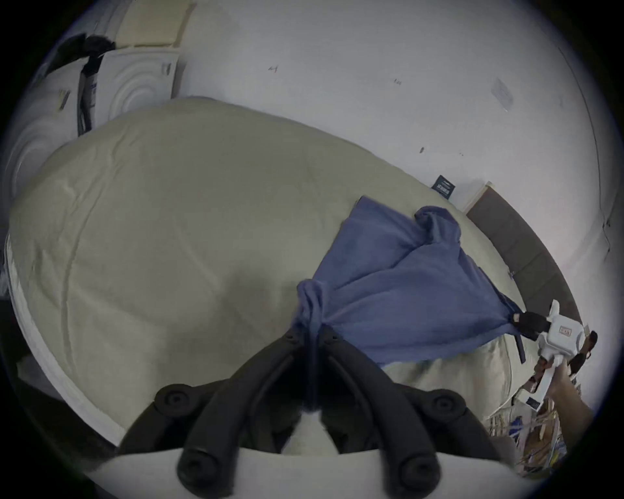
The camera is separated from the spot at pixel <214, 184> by 24 cm.
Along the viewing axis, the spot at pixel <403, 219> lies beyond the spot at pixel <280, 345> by 25 cm.
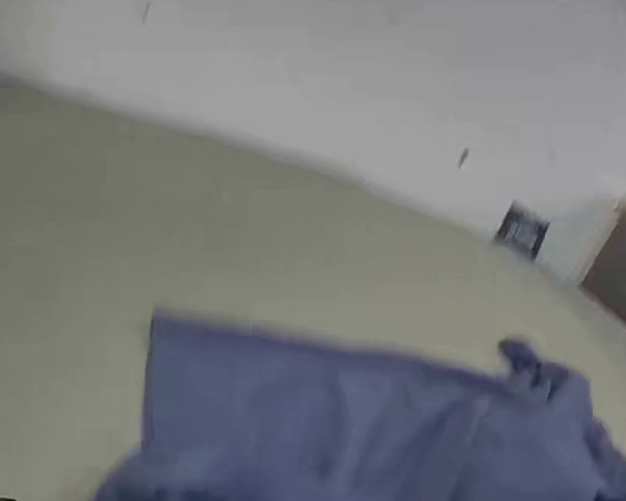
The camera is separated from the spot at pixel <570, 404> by 54 cm.
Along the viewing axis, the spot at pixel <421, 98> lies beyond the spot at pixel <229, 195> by 44 cm.
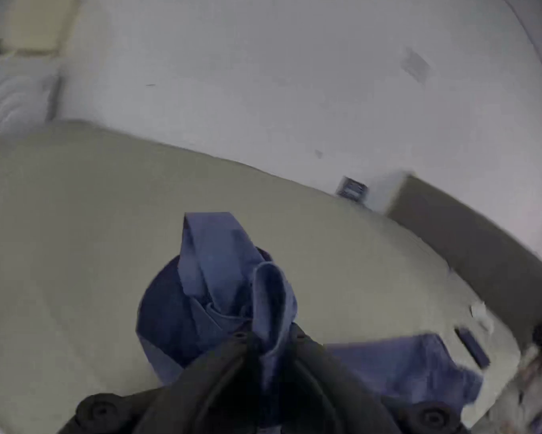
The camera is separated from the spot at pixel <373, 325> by 37 cm.
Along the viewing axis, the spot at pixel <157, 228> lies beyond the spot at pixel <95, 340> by 22 cm.
